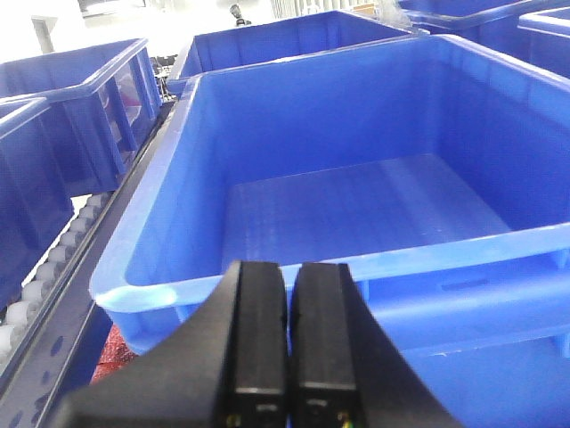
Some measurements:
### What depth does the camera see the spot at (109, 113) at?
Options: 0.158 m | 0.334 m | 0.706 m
0.706 m

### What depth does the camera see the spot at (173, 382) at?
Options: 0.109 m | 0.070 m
0.070 m

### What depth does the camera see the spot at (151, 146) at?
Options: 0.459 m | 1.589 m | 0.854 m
0.854 m

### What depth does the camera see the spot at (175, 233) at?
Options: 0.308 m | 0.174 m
0.308 m

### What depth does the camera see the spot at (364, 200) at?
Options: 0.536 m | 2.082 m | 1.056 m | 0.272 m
0.536 m

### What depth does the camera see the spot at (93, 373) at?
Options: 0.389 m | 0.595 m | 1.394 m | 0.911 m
0.389 m

